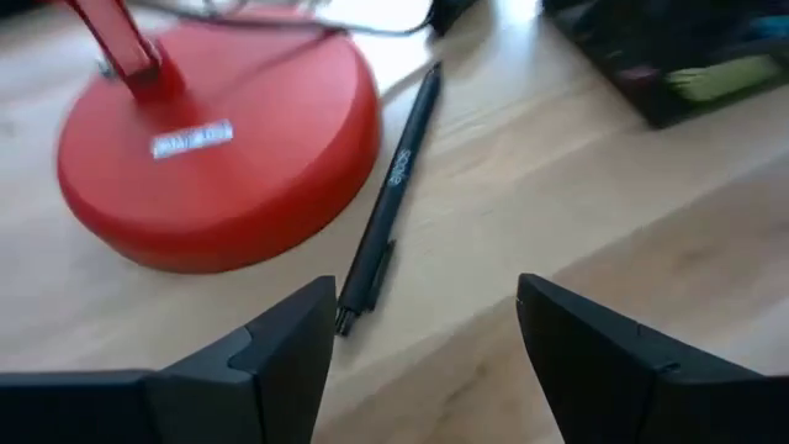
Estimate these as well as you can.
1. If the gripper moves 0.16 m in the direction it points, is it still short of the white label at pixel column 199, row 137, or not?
No
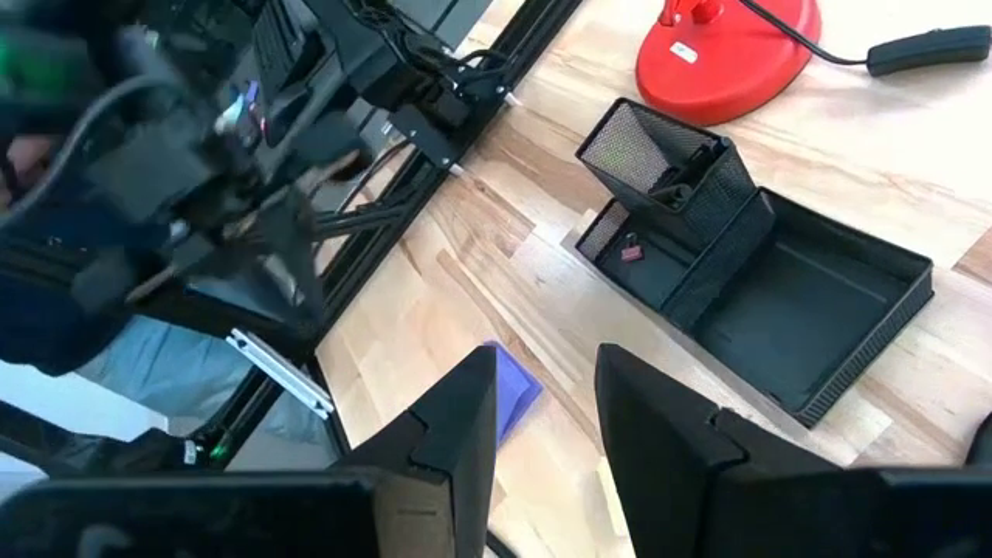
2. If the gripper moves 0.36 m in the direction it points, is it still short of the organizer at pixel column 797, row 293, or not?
No
